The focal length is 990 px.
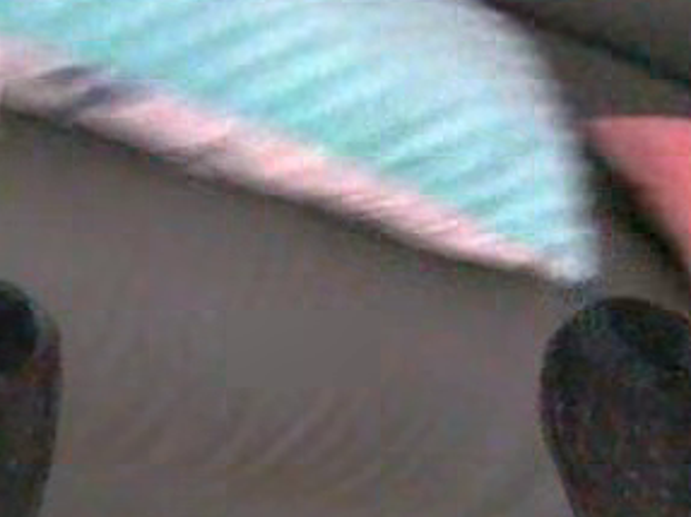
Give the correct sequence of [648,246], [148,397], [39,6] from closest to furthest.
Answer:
[39,6] < [148,397] < [648,246]

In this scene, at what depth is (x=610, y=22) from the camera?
0.943 m

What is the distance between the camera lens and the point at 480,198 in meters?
0.506

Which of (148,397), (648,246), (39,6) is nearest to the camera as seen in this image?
(39,6)

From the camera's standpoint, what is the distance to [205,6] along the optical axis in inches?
17.29

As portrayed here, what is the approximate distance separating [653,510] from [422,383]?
0.444 meters

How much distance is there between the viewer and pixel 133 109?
437mm

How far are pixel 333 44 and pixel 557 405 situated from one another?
1.277 feet

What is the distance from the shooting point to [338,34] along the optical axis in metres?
0.476

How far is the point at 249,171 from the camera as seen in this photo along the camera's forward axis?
1.570ft

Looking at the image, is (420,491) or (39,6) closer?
(39,6)

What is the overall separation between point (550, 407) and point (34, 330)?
53mm

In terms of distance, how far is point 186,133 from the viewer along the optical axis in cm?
45.4

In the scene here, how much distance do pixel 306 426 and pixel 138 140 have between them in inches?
6.81

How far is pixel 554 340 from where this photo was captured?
0.103 m

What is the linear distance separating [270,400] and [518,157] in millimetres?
178

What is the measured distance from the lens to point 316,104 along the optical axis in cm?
46.4

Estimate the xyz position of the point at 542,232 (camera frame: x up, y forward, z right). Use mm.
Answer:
(13, 520, 101)

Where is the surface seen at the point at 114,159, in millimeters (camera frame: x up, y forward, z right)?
(47, 453, -109)

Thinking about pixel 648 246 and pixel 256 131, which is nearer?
pixel 256 131

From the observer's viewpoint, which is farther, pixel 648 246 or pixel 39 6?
pixel 648 246

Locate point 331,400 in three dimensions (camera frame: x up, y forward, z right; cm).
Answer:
(-7.4, 50.8, -0.8)

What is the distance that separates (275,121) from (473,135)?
0.344ft
